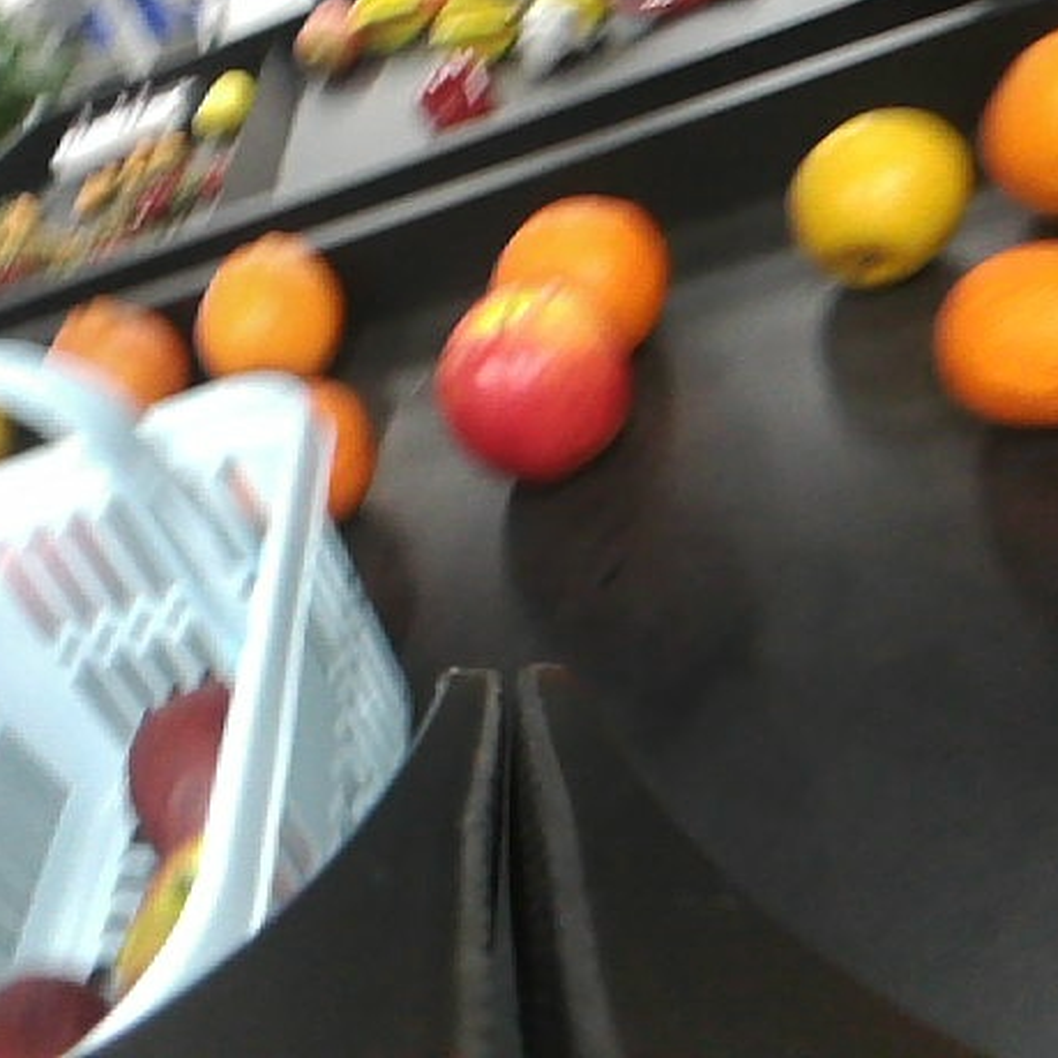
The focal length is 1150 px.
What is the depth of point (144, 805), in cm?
41.7
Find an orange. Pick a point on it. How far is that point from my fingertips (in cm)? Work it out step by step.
Where the fingertips would meet: at (501, 761), depth ≈ 12.0 cm
Orange: at (1040, 326), depth ≈ 44.6 cm
Forward = object depth - fingertip depth = 44.6 - 12.0 = 32.6 cm
Right of the fingertips ≈ 20.9 cm
Down from the fingertips ≈ -8.8 cm
Total distance = √(forward² + right² + down²) = √(32.6² + 20.9² + (-8.8)²) = 39.7 cm
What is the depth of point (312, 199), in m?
0.893
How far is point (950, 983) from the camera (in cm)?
32.6
